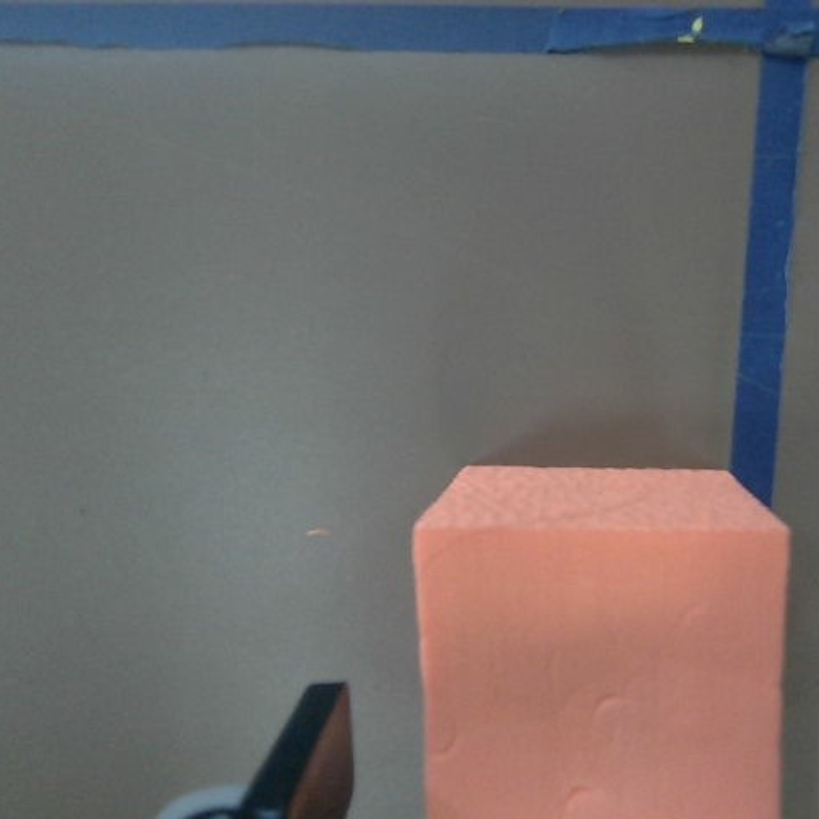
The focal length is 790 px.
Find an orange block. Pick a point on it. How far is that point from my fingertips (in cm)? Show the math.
Where the fingertips would meet: at (586, 698), depth: about 16.0 cm
Orange block: at (601, 606), depth: about 12.2 cm
Ahead = object depth - fingertip depth = 12.2 - 16.0 = -3.8 cm
Right of the fingertips: about -0.1 cm
Down from the fingertips: about -2.8 cm
Straight-line distance = sqrt(ahead^2 + right^2 + down^2) = sqrt((-3.8)^2 + (-0.1)^2 + (-2.8)^2) = 4.7 cm
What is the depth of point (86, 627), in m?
0.193
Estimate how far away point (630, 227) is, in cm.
17.6
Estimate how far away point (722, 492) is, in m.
0.158
